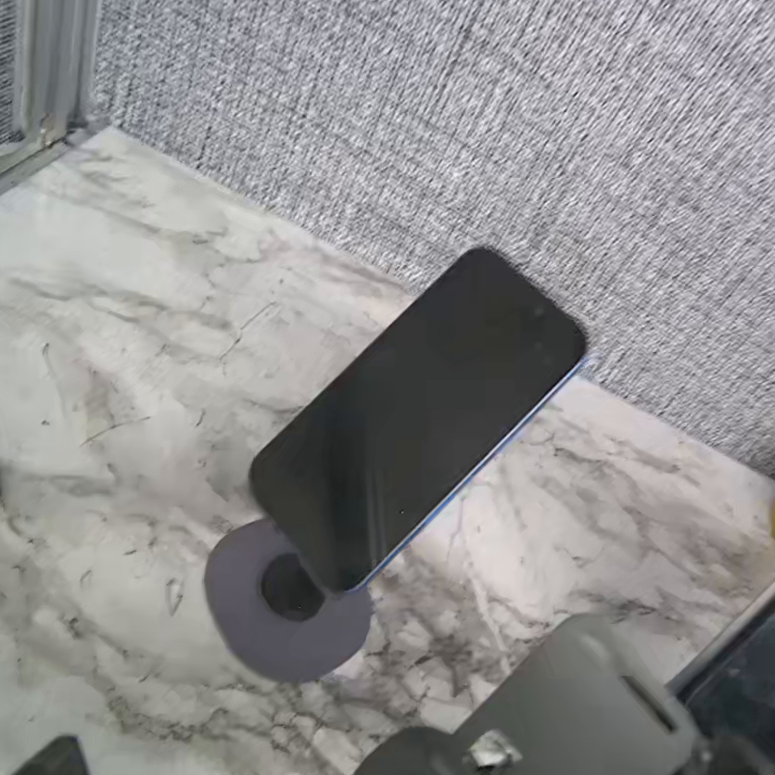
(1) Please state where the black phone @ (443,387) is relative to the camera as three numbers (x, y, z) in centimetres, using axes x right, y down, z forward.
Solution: 2.4, -0.9, 25.7
